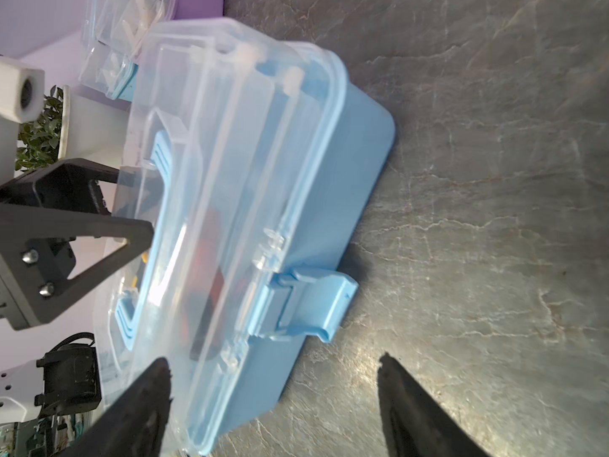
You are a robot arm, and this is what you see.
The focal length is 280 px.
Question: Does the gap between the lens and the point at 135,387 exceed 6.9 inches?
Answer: no

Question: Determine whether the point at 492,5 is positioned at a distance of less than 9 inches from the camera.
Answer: yes

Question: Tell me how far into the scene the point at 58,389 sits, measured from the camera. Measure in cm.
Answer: 36.4

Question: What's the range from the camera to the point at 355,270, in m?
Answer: 0.211

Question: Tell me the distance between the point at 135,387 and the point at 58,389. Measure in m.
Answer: 0.443

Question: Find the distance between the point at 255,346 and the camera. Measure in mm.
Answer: 180

